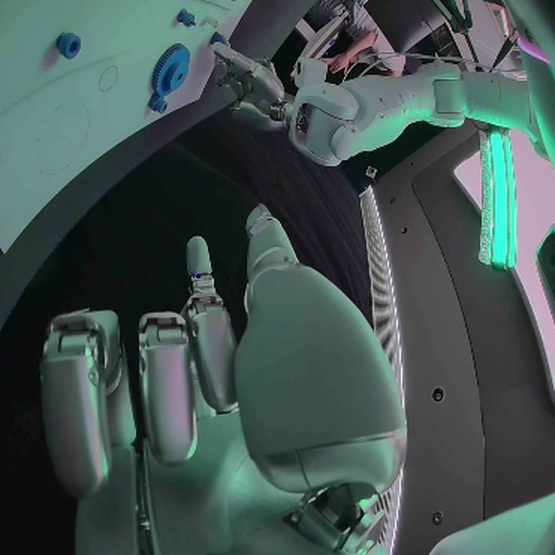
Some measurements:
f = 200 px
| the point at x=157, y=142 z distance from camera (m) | 0.32 |
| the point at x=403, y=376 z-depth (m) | 1.22 |
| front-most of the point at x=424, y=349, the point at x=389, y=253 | point at x=424, y=349 |
